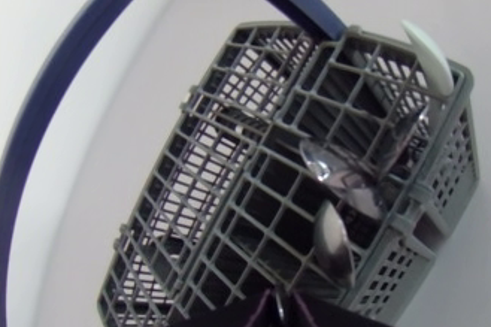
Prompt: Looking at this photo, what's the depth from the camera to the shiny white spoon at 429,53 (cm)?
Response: About 9.1 centimeters.

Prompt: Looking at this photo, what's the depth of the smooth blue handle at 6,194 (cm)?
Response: About 7.9 centimeters.

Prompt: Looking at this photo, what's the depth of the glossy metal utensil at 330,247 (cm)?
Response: About 11.3 centimeters.

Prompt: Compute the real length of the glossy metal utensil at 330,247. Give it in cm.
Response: 2.6 centimeters end to end.

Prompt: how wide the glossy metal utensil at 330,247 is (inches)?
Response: Somewhere near 0.5 inches.

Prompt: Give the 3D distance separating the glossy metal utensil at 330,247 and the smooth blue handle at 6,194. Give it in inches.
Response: Somewhere around 4.3 inches.

